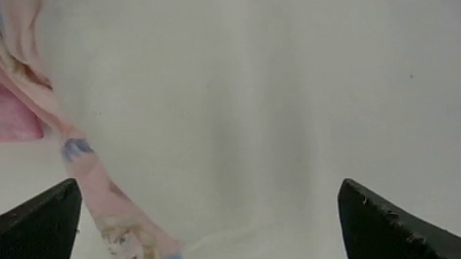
Prompt: Give the horizontal offset in the image from the fingertips to the white pillow at (x=289, y=75). Use cm.
Response: right by 4.4 cm

Prompt: how far forward must the claw go to be level with the white pillow at (x=289, y=75)
Use cm.
Response: about 10.6 cm

